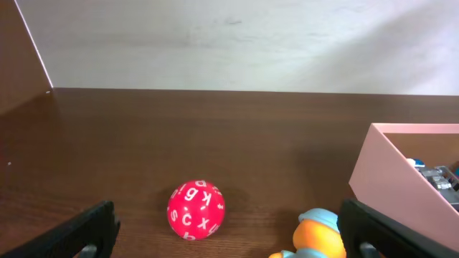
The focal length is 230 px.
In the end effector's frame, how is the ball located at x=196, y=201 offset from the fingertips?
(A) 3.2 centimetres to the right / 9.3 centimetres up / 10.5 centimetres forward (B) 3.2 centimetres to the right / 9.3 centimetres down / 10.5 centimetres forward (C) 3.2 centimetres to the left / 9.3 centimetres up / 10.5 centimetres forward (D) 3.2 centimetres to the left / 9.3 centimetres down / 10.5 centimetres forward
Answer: D
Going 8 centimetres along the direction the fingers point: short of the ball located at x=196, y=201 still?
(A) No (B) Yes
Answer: B
